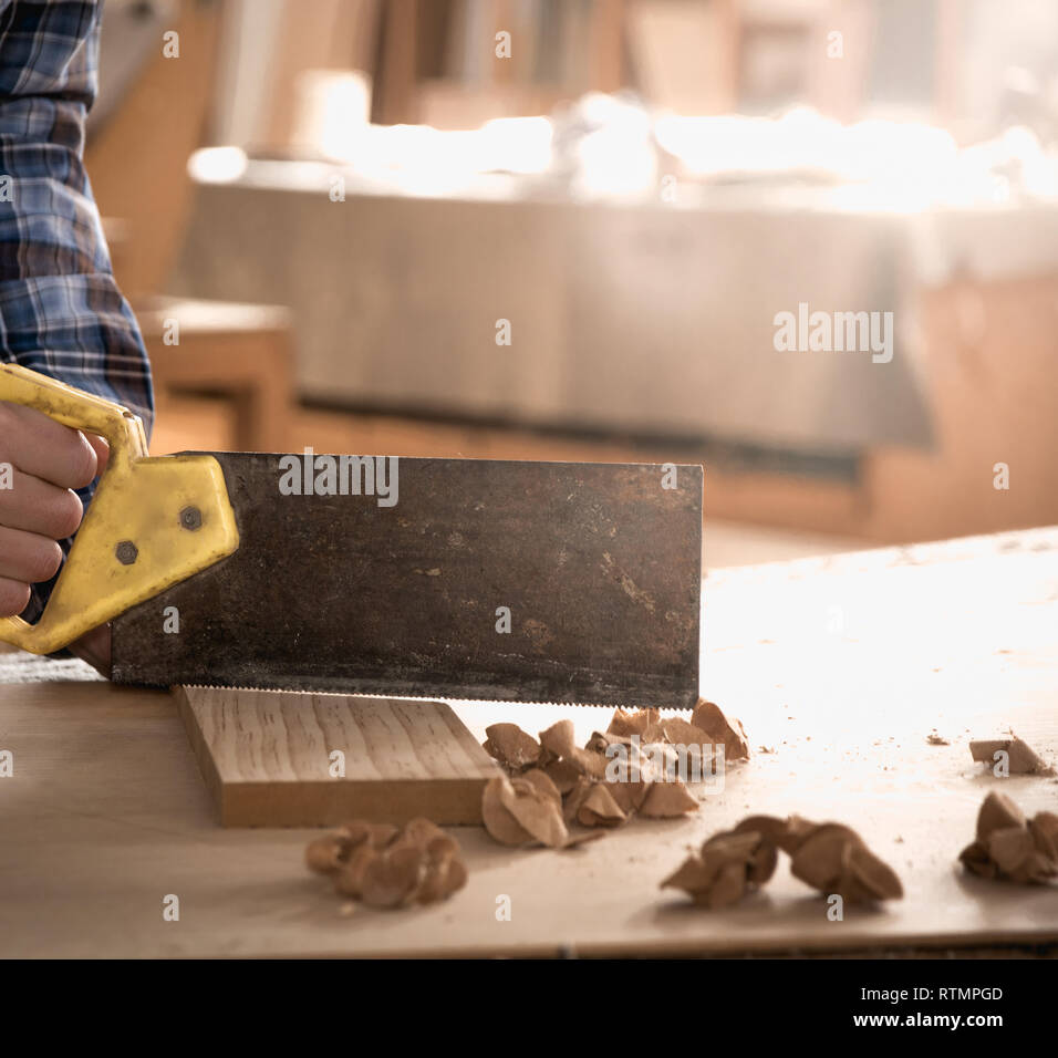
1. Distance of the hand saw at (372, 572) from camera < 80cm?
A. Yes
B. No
B.
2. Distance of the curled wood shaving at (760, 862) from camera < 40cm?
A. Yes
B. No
B.
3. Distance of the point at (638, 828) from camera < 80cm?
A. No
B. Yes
A.
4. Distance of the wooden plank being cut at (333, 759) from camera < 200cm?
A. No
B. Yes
B.
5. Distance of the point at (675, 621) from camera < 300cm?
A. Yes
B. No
A.
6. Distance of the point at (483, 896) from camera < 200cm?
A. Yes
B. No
A.
